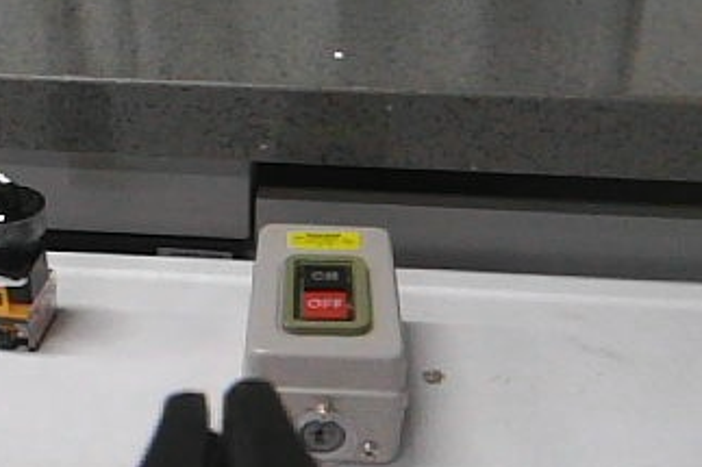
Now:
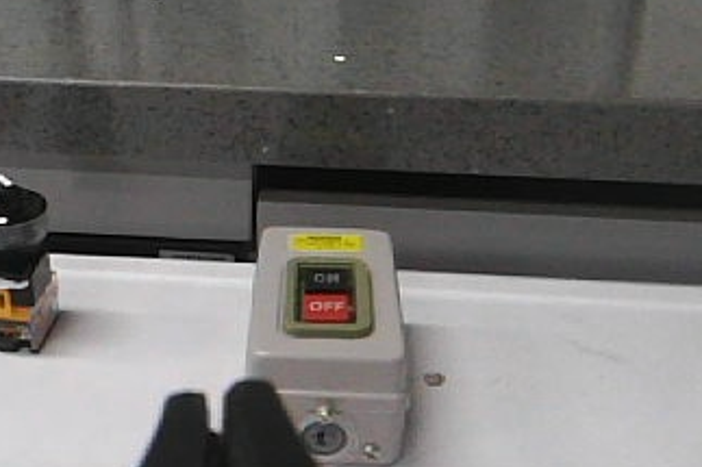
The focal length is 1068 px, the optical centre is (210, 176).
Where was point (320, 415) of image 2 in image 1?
[319, 413]
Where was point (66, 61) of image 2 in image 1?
[63, 59]
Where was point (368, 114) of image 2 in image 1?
[367, 110]
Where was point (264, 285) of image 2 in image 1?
[262, 283]
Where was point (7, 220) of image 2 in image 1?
[4, 218]
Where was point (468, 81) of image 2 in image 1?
[467, 78]
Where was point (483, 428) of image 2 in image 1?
[482, 426]
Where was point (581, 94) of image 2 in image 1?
[580, 91]
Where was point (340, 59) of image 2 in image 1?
[338, 56]
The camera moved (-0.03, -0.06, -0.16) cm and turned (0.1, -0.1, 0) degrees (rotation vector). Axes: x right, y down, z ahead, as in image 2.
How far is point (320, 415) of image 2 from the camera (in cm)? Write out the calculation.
In image 1: (319, 413)
Lens distortion: small
With the camera's turn undone = (319, 413) rotated by (-0.1, 0.1, 0) degrees = (321, 415)
Shift in x = 321 - 320 = 1 px, too small to triangulate
Estimated depth ≈ 38.5 cm
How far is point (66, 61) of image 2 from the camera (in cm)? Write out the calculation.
In image 1: (63, 59)
Lens distortion: small
With the camera's turn undone = (63, 59) rotated by (-0.1, 0.1, 0) degrees = (65, 61)
Shift in x = 65 - 66 = -1 px, too small to triangulate
Estimated depth ≈ 53.4 cm
